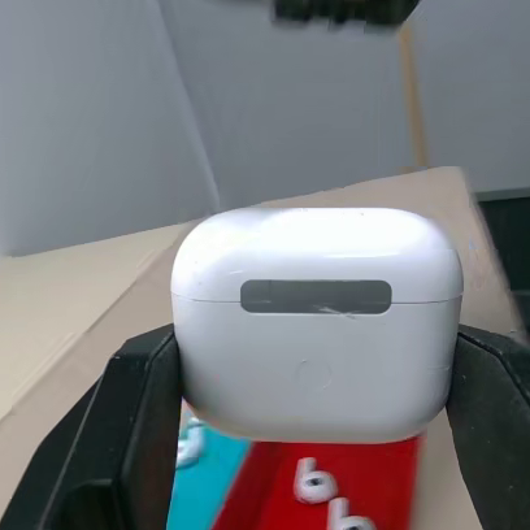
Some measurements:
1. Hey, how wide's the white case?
Maybe 1.9 in.
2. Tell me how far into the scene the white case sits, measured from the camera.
Roughly 3.5 in.
